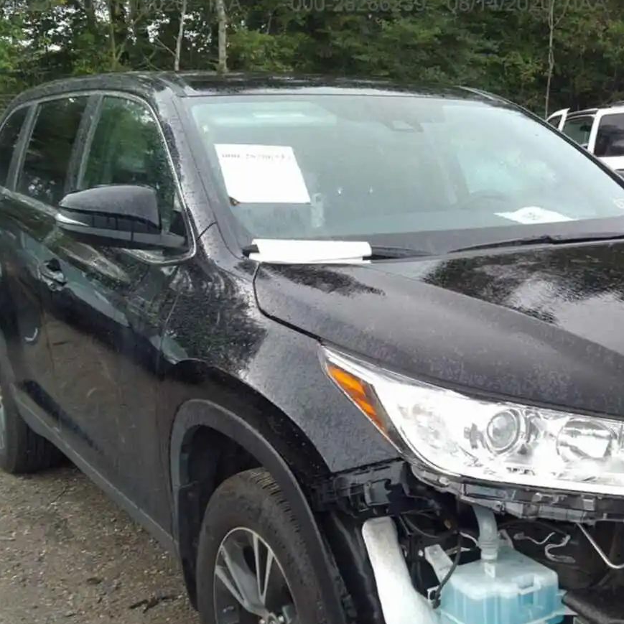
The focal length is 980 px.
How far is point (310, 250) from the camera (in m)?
2.721
